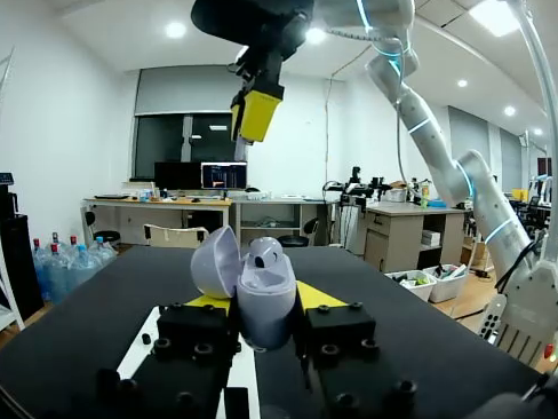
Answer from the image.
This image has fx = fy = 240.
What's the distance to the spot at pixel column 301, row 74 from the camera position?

The spot at pixel column 301, row 74 sits about 2819 mm away.

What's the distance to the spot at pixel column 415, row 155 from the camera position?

The spot at pixel column 415, row 155 sits about 2907 mm away.

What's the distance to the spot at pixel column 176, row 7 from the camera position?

The spot at pixel column 176, row 7 sits about 1388 mm away.

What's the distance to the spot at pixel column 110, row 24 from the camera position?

The spot at pixel column 110, row 24 sits about 1343 mm away.

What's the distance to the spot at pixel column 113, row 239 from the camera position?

The spot at pixel column 113, row 239 sits about 1901 mm away.

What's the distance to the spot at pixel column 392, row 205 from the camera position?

The spot at pixel column 392, row 205 sits about 2192 mm away.

